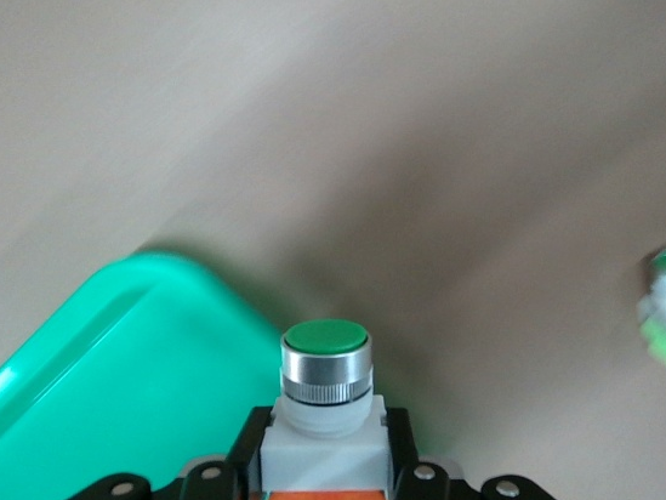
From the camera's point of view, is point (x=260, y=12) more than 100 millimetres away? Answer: Yes.
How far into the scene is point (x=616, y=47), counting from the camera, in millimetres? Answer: About 224 millimetres.
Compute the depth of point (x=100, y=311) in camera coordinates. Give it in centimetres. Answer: About 23.2 centimetres.
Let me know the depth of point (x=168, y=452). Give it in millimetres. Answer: About 290 millimetres.
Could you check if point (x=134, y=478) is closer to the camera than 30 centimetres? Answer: Yes.
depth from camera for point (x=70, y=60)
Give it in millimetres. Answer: About 217 millimetres.
